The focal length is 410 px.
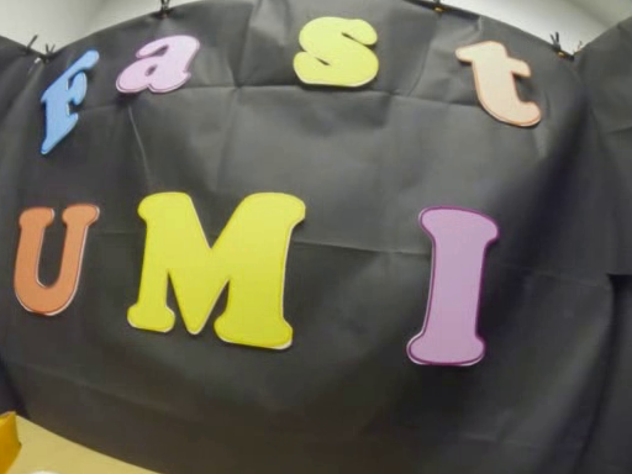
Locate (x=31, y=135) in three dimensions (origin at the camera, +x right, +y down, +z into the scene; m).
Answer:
(-0.799, -0.422, 0.961)

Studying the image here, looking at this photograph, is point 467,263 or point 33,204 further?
point 33,204

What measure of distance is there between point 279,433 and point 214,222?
471 millimetres

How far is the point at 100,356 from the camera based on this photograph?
749mm

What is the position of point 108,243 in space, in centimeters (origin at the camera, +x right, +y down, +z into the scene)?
(-44.4, -0.8, 80.5)

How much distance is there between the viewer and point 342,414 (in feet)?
2.152

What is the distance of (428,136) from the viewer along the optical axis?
29.82 inches

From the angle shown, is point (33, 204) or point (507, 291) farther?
point (33, 204)

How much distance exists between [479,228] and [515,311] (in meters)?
0.184

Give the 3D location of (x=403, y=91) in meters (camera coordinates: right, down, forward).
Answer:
(0.179, -0.352, 0.784)

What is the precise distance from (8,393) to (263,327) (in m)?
0.822

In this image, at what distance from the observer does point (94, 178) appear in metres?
0.861

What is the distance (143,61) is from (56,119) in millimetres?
312

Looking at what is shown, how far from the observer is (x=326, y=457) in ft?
2.142

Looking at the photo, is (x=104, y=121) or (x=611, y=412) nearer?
(x=611, y=412)

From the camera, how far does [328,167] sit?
75.3 cm

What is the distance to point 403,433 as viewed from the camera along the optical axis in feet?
2.125

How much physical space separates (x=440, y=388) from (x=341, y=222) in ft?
1.239

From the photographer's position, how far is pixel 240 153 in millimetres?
782

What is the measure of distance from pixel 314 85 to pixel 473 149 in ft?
1.124

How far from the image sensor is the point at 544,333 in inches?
26.59
